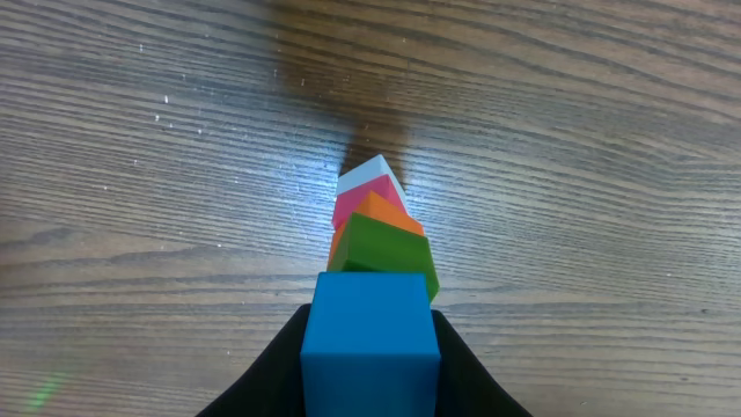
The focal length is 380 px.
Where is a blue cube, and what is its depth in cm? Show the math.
Location: (368, 351)
Endpoints: (303, 344), (437, 344)
Apparent span = 437 - 303 = 134 px
Real span: about 2.8 cm
Distance from the camera = focal length * real span / apparent span = 380 * 2.8 / 134 = 7.9 cm
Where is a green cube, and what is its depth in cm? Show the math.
Location: (379, 248)
Endpoints: (339, 241), (434, 268)
Apparent span = sqrt((434 - 339)^2 + (268 - 241)^2) = 99 px
Real span: about 2.9 cm
Distance from the camera = focal length * real span / apparent span = 380 * 2.9 / 99 = 11.1 cm
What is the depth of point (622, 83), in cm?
17.6
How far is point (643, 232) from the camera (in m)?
0.211
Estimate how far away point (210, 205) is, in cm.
20.3
